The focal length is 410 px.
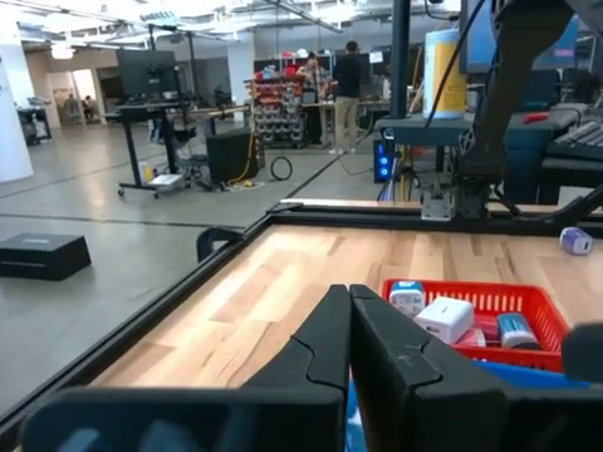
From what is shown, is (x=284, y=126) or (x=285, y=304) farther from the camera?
(x=284, y=126)

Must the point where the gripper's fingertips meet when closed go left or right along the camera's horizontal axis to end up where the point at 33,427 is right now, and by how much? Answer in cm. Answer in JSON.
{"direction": "left", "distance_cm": 3.6}

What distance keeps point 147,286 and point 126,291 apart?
4.58 inches

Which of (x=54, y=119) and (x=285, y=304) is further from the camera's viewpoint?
(x=54, y=119)

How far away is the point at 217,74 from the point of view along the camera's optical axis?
5042 mm

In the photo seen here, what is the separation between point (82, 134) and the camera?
18.366 feet

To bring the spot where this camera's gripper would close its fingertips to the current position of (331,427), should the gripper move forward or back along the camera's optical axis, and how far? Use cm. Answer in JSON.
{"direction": "back", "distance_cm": 7.4}

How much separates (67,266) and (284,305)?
2544 mm

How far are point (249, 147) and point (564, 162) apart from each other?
3.597m

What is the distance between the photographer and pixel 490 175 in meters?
0.639

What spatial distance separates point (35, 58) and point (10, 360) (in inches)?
184.81

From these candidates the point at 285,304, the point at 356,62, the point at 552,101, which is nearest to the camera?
the point at 285,304

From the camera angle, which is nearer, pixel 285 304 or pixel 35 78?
pixel 285 304

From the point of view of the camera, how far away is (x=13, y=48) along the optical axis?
4.859 m

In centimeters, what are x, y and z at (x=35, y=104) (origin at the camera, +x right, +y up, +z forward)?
(-330.2, 150.8, 511.0)

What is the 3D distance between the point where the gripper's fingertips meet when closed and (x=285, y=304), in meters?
0.399

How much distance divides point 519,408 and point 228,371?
1.269 feet

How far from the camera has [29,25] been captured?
15.825 feet

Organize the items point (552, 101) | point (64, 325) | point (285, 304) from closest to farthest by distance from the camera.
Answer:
point (285, 304) < point (552, 101) < point (64, 325)

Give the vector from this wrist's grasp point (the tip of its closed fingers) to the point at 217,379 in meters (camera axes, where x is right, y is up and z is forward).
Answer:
(-0.090, -0.123, 0.268)

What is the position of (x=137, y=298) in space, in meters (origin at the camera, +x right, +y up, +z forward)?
(-0.898, -0.397, 2.245)

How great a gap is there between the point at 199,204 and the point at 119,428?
12.607ft

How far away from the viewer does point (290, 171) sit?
179.44 inches

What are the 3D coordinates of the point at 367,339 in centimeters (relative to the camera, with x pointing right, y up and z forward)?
(1.3, -2.3, 8.0)

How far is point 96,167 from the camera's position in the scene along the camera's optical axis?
5254 mm

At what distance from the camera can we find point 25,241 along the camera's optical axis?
8.802 feet

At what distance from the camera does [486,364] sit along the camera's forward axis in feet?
0.947
